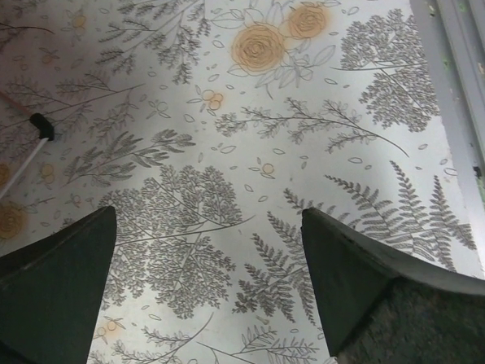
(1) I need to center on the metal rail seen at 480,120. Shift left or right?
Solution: right
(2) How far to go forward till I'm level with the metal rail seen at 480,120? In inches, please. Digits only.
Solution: 4.1
